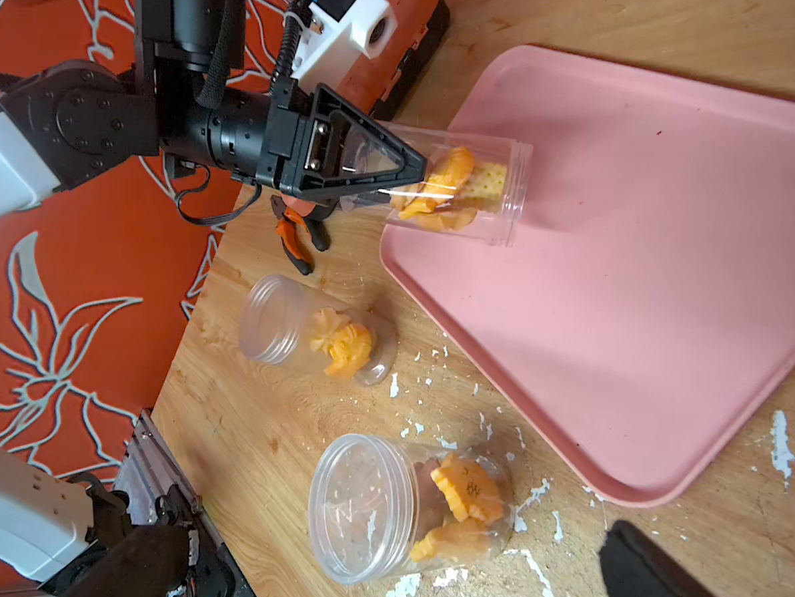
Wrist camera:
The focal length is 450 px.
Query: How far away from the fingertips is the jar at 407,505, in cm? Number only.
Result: 12.7
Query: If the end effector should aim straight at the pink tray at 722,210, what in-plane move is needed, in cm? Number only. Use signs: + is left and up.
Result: (-19.2, 1.1)
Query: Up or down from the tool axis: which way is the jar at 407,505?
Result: down
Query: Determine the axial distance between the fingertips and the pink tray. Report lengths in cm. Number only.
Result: 18.9
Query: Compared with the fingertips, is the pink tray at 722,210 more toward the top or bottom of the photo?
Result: top
